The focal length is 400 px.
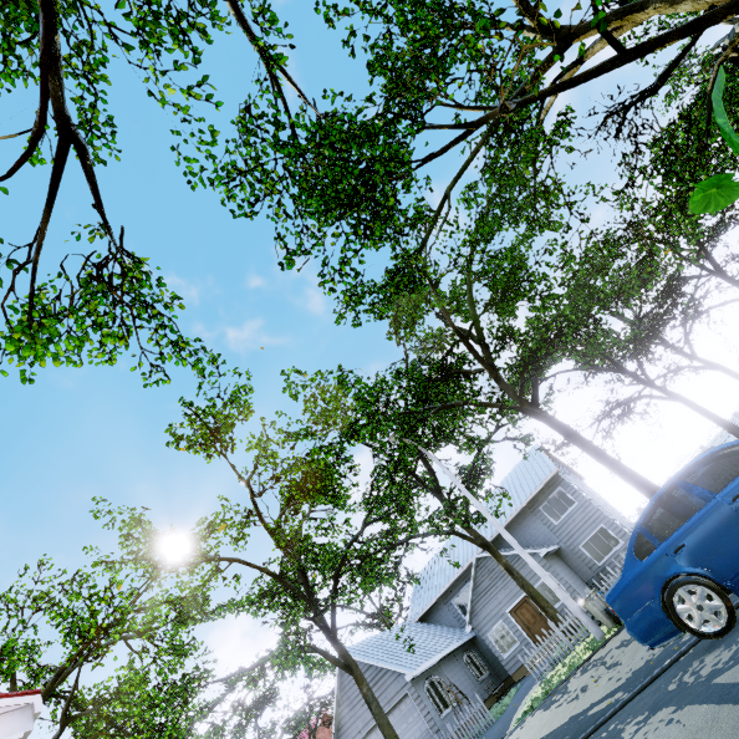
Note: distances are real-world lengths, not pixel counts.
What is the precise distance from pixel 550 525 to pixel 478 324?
632 inches

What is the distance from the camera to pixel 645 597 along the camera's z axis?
5.10m

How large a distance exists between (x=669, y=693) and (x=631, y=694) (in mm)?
1704

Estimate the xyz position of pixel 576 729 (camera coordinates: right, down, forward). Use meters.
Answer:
(3.41, 5.95, 6.54)

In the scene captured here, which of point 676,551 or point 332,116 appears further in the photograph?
point 332,116

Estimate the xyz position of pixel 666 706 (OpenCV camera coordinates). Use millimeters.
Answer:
(3085, 3503, 4134)

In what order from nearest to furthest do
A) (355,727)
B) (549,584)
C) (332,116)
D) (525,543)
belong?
(332,116) < (549,584) < (355,727) < (525,543)

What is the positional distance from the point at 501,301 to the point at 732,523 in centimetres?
1239

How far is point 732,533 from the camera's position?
4787mm

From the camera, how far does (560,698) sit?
9904 mm

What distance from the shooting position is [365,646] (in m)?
23.4

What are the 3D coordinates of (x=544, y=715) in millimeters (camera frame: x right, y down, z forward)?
(4264, 8472, 9687)

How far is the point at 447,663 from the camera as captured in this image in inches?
898

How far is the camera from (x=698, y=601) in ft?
15.7

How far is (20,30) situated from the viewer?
6.10m

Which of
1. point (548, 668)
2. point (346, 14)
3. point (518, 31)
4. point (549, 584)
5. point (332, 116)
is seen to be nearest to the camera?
point (518, 31)

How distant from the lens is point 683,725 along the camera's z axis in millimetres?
3401

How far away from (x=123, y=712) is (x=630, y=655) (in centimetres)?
2095

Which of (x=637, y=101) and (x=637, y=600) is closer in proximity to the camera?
(x=637, y=600)

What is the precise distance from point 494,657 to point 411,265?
2649 cm

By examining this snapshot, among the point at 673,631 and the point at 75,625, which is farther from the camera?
the point at 75,625

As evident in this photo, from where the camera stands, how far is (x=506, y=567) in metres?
19.0

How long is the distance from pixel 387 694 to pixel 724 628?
21375 mm
